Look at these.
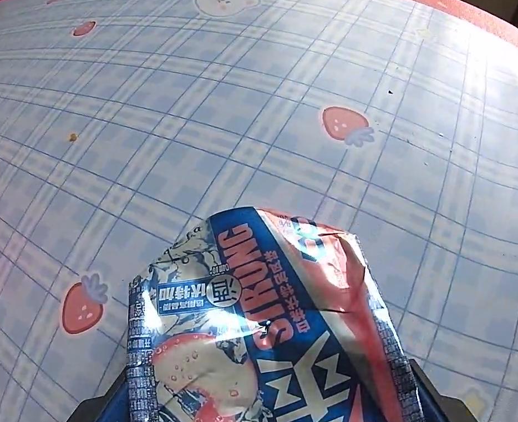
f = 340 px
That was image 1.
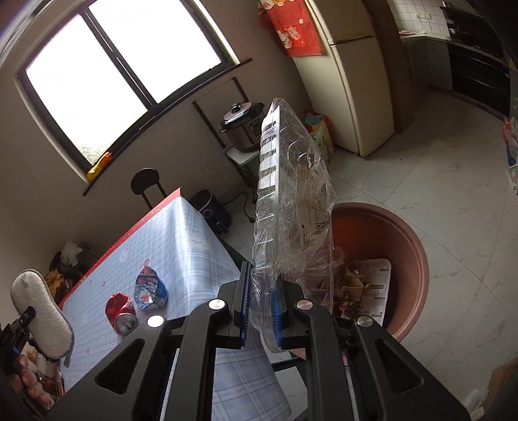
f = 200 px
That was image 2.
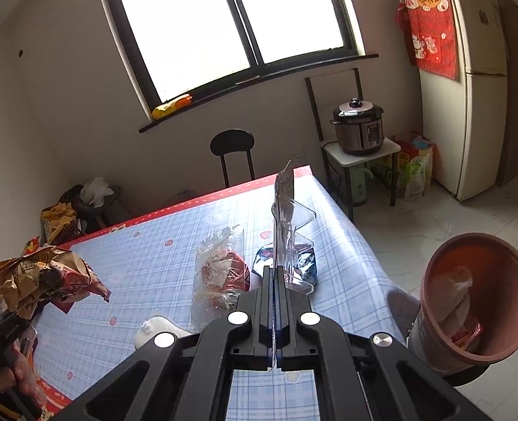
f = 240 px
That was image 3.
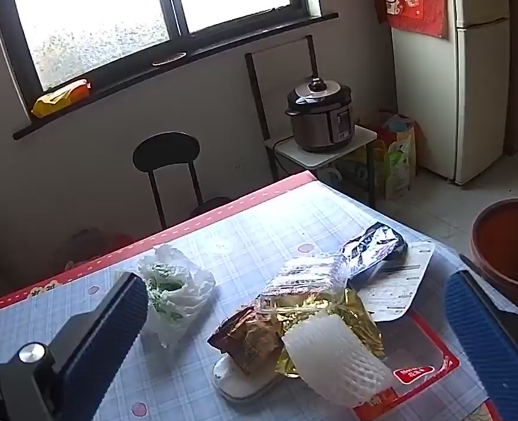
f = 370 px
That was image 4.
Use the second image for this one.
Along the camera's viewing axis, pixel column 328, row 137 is 139.2 cm out.
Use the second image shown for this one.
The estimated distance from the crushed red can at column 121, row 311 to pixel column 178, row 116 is 125.5 cm.
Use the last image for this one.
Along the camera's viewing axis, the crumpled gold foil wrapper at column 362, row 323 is 44.8 cm out.
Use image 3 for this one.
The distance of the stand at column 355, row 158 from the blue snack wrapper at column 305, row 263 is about 98.4 cm.
